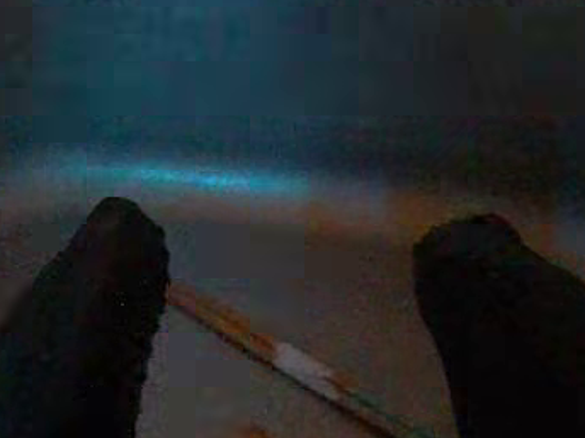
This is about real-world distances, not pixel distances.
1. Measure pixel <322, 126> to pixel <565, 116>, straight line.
10.9 cm
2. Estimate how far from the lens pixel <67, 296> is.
7.3 cm
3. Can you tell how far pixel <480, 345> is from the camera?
8.2 cm
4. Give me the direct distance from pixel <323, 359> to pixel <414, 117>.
11.9 cm
